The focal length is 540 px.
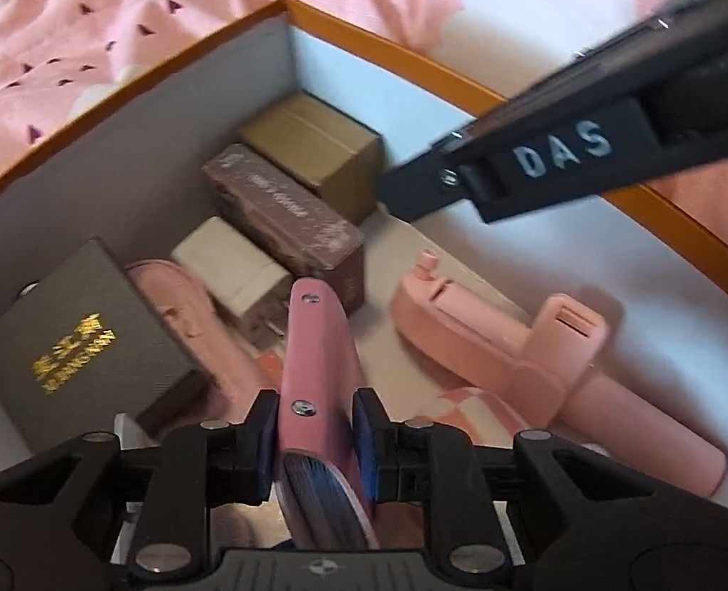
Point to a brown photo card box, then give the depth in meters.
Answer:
(289, 221), 0.230 meters

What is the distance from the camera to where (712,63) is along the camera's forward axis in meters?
0.07

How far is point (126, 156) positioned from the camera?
0.711 feet

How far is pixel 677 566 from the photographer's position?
2.14 inches

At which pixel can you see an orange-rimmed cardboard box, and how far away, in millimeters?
(104, 113), 195 millimeters

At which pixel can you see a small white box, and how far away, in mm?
(233, 264), 249 mm

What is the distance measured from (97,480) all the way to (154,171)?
19.0cm

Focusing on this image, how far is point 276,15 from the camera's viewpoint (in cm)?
23.1

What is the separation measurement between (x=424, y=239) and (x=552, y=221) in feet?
0.30

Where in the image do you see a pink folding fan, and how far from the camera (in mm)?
[315,349], 140 mm

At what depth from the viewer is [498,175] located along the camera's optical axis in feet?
0.38

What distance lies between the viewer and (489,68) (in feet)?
0.85

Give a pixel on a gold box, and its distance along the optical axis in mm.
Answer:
[319,149], 249 mm

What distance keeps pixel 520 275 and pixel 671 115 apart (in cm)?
16.6

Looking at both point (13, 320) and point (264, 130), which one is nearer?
point (13, 320)

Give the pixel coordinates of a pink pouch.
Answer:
(175, 299)

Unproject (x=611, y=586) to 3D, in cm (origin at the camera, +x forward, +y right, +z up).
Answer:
(5.3, 3.1, -3.6)

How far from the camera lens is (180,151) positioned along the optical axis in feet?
0.78

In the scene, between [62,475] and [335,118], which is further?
[335,118]

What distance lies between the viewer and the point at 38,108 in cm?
27.9

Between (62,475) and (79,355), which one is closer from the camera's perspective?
(62,475)

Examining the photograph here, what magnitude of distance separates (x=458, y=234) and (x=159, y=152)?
0.497 ft

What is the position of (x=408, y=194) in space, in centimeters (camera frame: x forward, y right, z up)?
(16.1, 1.4, 3.1)
